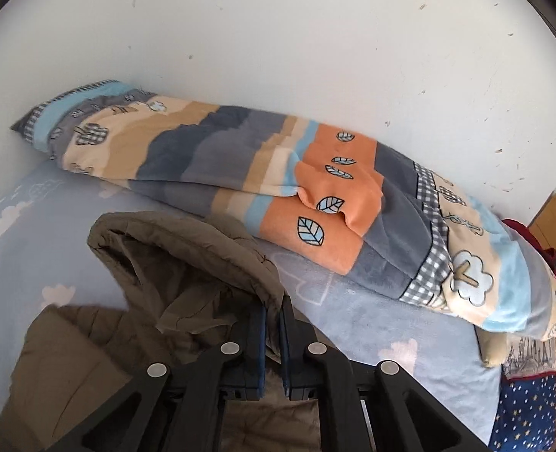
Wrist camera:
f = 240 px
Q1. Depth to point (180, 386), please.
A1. 5.8 centimetres

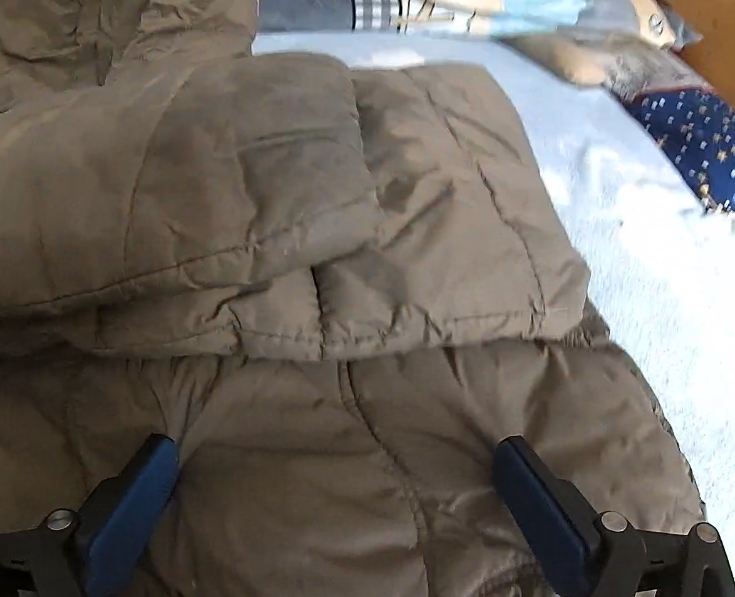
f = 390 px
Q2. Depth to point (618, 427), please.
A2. 10.3 centimetres

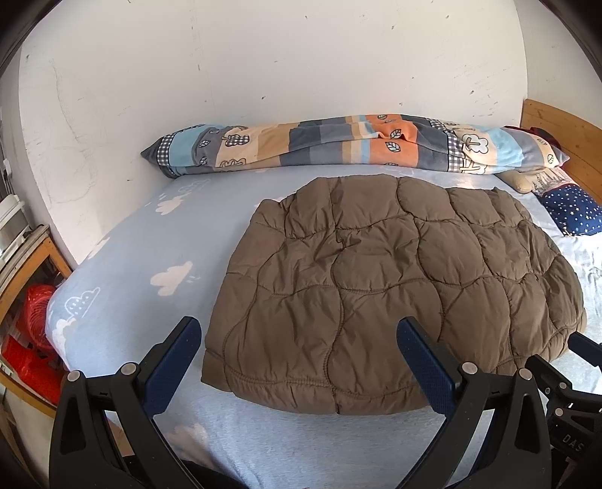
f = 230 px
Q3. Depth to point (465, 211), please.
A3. 27.0 centimetres

